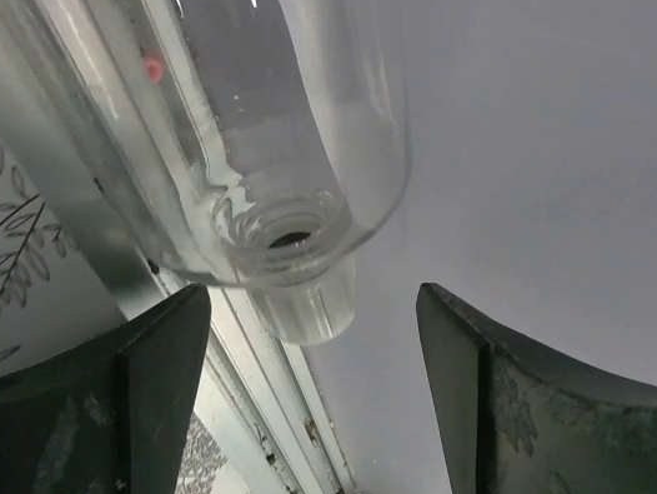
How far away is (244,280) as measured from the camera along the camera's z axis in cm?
12.9

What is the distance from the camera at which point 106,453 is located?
78 mm

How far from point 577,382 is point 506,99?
0.190 ft

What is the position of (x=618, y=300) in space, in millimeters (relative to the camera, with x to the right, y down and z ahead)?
(70, 13, 119)

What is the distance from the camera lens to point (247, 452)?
19.7 cm

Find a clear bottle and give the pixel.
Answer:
(274, 103)

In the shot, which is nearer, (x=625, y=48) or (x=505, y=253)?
(x=625, y=48)

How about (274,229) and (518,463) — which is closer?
(518,463)

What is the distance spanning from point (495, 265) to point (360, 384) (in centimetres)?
14.3

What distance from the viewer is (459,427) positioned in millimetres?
107

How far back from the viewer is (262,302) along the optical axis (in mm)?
132

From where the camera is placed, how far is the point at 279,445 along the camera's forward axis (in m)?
0.24

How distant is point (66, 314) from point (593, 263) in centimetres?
12.2

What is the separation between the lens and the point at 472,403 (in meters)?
0.10

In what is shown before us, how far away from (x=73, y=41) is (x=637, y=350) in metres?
0.15

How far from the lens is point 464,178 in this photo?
0.403ft

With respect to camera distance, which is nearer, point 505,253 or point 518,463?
point 518,463

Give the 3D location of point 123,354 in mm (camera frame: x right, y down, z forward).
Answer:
(-38, 20, 89)
